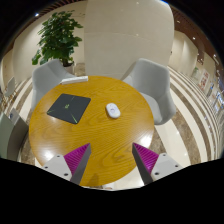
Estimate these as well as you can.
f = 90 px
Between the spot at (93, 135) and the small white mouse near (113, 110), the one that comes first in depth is the spot at (93, 135).
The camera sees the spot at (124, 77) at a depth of 128.6 cm.
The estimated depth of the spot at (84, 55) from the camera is 87.6 cm.
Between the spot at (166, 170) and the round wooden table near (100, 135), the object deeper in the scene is the round wooden table near (100, 135).
